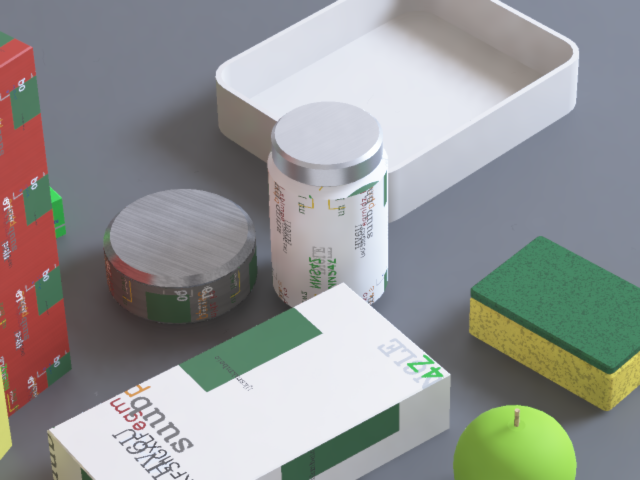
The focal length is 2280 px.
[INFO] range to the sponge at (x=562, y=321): 1.2m
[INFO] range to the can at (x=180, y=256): 1.3m
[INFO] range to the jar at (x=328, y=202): 1.2m
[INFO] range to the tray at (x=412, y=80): 1.4m
